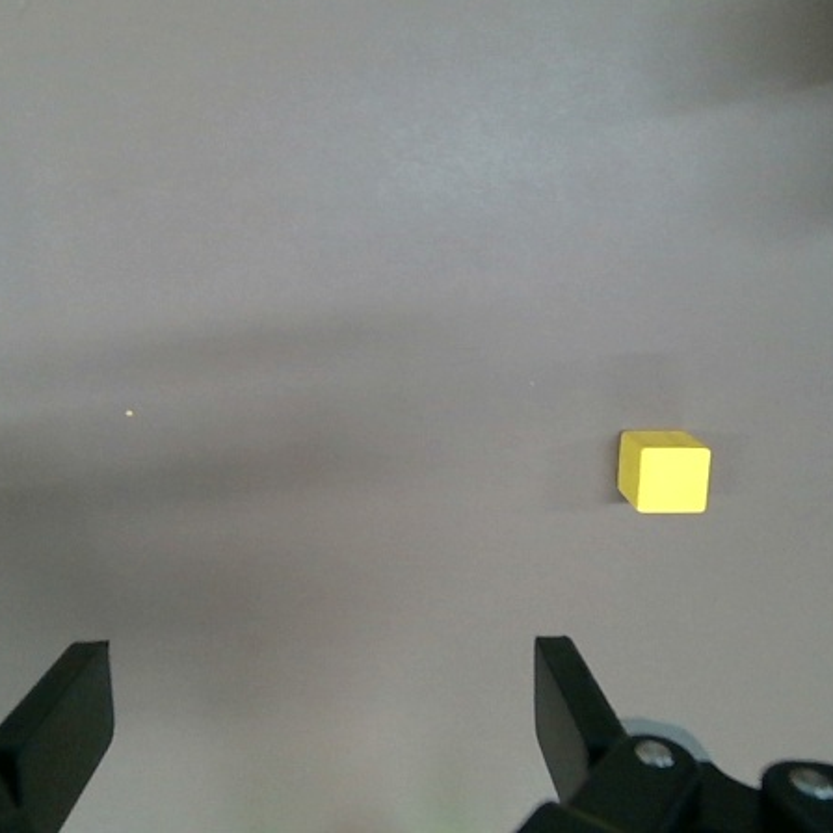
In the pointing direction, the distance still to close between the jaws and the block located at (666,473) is 13.5 inches.
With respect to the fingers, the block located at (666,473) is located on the right.
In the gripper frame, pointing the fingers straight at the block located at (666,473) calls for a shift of 8.9 inches to the right and 1.6 inches down.
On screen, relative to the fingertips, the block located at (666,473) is higher.
